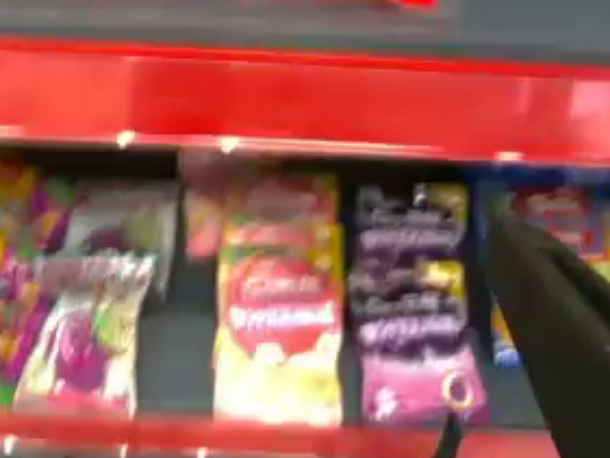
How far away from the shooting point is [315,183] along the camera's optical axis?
74.7 cm

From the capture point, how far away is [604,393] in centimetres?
10.1

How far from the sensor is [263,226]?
688 millimetres

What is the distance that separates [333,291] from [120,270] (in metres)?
0.191

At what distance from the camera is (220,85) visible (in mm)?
280

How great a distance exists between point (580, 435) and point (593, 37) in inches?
9.23

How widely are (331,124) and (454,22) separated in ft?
0.196

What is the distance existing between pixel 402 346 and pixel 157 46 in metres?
0.452

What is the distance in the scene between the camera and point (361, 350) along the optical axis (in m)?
0.659

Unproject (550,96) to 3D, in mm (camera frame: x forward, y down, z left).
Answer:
(306, -50, -92)

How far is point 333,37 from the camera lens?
0.282m

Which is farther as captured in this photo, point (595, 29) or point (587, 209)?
point (587, 209)

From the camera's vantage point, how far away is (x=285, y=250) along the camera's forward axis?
2.194ft

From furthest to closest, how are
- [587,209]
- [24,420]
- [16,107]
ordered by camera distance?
[587,209] → [24,420] → [16,107]

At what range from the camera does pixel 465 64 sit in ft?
0.968

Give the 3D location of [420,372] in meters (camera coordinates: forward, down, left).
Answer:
(0.654, 0.126, -0.096)

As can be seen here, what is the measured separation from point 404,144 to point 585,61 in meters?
0.071

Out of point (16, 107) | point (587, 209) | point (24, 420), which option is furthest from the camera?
point (587, 209)

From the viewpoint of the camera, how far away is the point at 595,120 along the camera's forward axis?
31.4 centimetres

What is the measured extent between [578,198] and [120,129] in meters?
0.596

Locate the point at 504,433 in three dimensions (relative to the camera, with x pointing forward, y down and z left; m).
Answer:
(0.659, 0.178, -0.167)

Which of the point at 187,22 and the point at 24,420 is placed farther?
the point at 24,420

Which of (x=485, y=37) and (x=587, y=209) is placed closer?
(x=485, y=37)
